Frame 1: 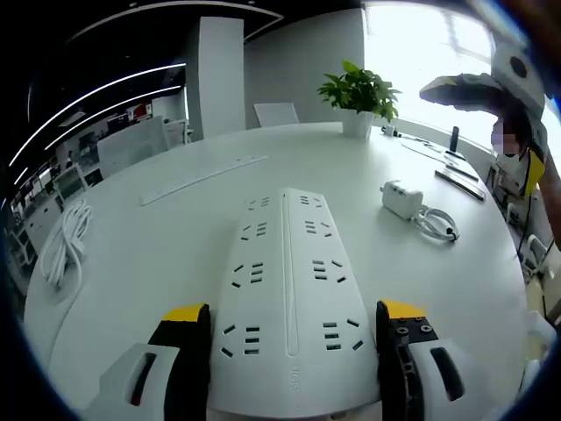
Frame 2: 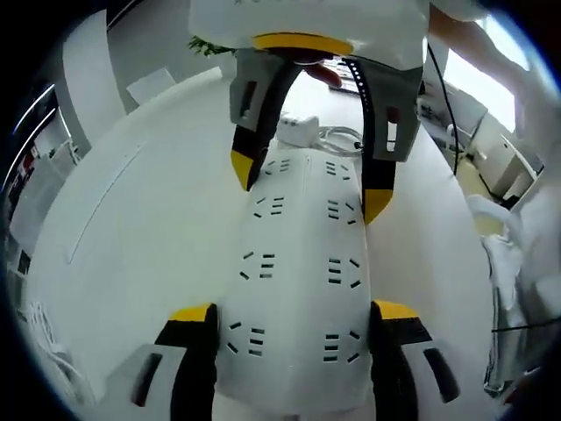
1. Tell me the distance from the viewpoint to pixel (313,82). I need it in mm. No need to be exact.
449 mm
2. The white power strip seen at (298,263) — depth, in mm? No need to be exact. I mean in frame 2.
105 mm
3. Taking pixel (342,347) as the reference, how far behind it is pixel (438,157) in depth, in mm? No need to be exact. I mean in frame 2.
157 mm
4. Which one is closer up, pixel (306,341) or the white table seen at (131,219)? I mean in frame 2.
pixel (306,341)
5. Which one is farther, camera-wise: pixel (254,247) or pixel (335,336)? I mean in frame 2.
pixel (254,247)
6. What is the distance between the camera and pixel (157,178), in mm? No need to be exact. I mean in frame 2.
209 mm
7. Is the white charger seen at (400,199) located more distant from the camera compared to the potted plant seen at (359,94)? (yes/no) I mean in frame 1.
no
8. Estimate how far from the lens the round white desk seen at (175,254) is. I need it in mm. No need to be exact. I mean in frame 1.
168 mm
